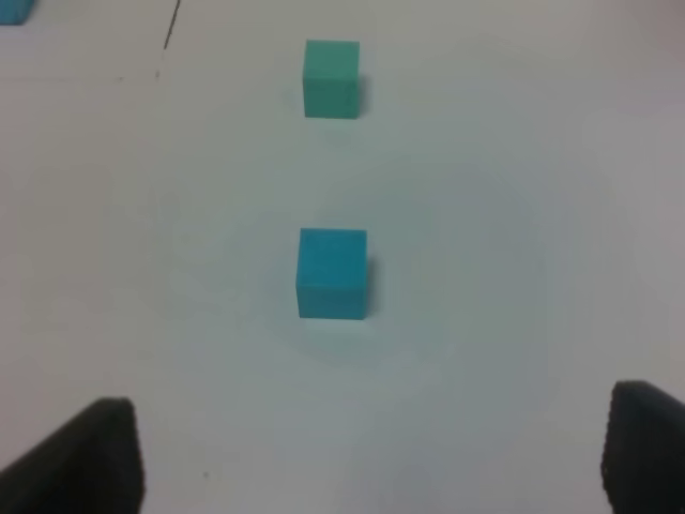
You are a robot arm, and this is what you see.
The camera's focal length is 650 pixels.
Roughly how far is the sky-blue cube @ (x=333, y=273) from the teal-green cube @ (x=333, y=78) in the actual scene?
[A] 30 centimetres [B] 17 centimetres

[B] 17 centimetres

will need to grip the sky-blue cube @ (x=333, y=273), how wide is it
[A] 6 centimetres [B] 3 centimetres [C] 4 centimetres

[C] 4 centimetres

